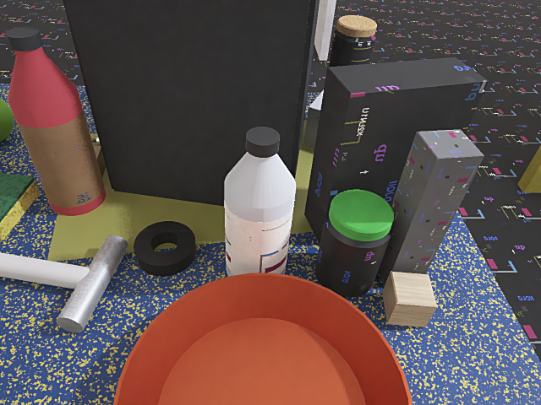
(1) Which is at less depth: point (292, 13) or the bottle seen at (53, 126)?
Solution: Point (292, 13) is nearer the lens.
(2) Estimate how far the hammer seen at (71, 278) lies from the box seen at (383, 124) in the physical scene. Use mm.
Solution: Roughly 358 mm.
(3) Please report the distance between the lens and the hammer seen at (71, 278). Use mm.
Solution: The depth is 440 mm.
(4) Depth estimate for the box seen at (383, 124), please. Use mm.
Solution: 420 mm.
